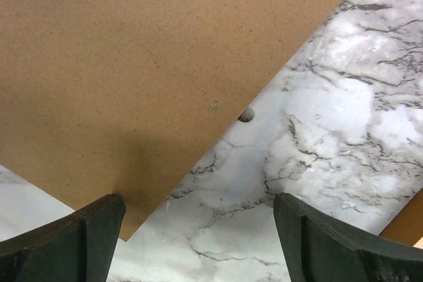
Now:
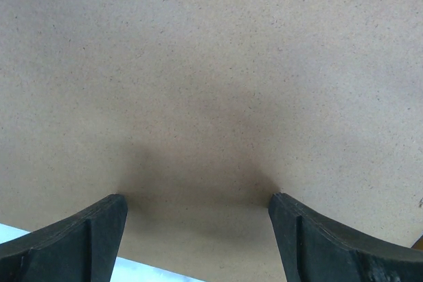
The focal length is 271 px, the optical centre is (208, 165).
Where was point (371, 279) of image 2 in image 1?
on the gripper
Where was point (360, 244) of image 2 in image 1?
on the gripper
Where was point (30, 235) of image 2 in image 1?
on the gripper
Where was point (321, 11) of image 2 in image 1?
out of view
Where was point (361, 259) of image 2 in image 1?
on the gripper
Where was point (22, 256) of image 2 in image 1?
on the gripper
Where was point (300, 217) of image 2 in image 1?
on the gripper
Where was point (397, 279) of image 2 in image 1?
on the gripper
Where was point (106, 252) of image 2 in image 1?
on the gripper
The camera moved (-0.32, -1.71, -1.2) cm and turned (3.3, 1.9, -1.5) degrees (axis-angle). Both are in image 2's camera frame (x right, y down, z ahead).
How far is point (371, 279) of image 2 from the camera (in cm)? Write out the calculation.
In image 1: it moves with the camera, so can't triangulate
Depth by eye ≈ 6.0 cm
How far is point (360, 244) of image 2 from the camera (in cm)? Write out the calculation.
In image 1: it moves with the camera, so can't triangulate
Depth by eye ≈ 7.8 cm
